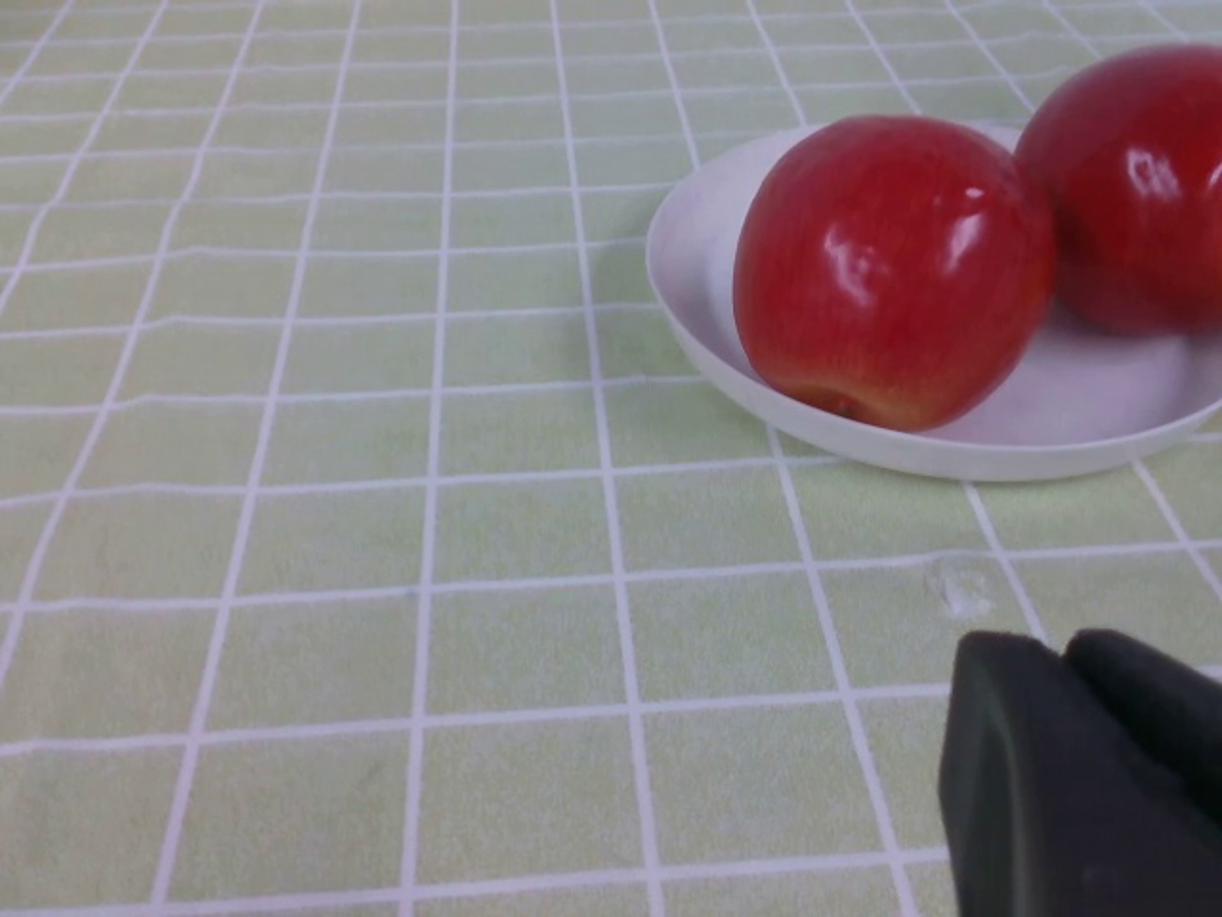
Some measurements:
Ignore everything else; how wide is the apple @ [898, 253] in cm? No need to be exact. 8 centimetres wide.
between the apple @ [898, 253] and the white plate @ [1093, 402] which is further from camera The white plate is further.
